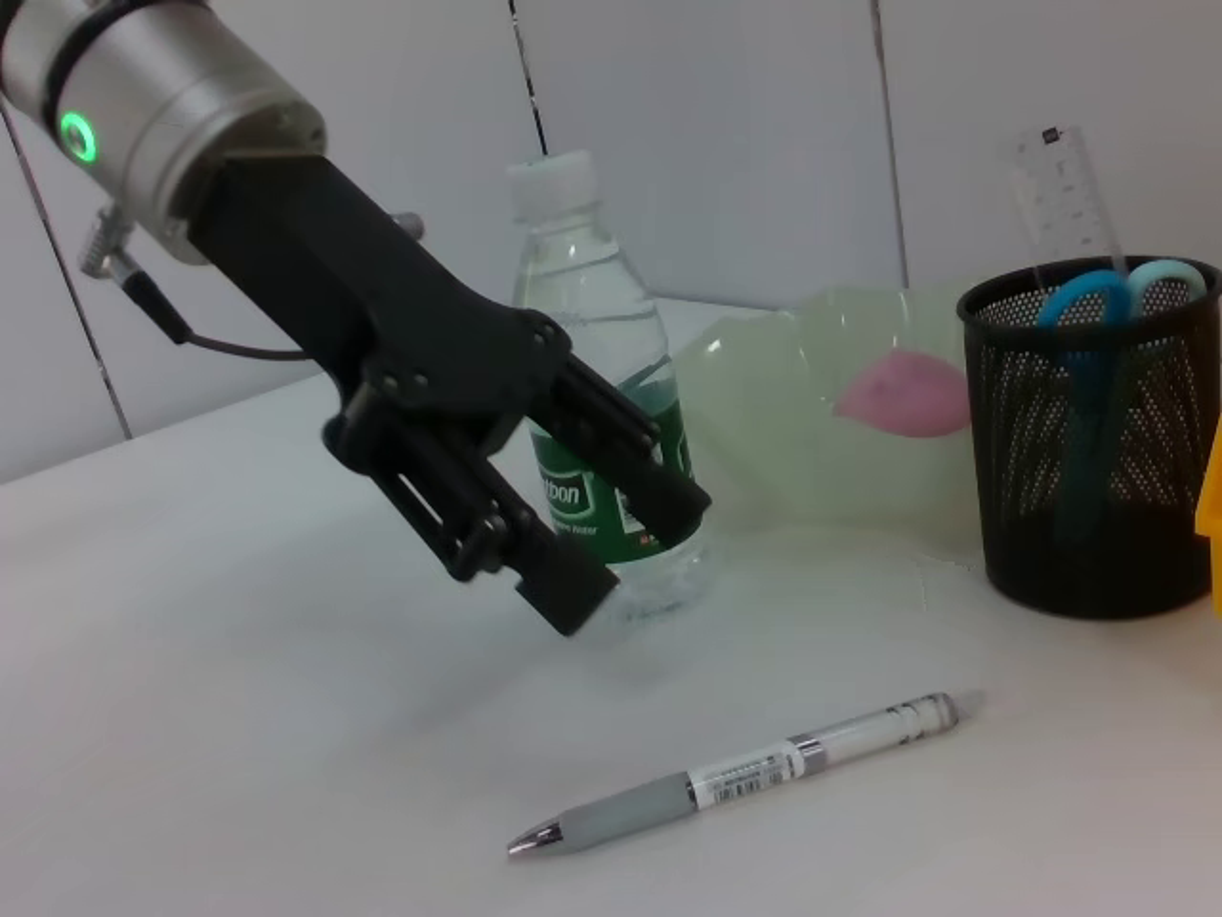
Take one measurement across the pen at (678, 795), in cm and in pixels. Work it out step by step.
True span ≈ 13.9 cm
Edge pixels: (508, 850), (957, 707)
Apparent span = √((957 − 508)² + (850 − 707)²) = 471 px
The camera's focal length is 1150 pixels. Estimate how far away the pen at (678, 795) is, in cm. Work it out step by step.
Distance from the camera = focal length × true span ÷ apparent span = 1150 × 13.9 ÷ 471 = 33.9 cm
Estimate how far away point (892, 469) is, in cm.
45.2
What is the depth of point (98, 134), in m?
0.336
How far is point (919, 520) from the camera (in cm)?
48.2
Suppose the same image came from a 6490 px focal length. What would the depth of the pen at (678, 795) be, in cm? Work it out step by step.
Distance from the camera = focal length × true span ÷ apparent span = 6490 × 13.9 ÷ 471 = 191.5 cm
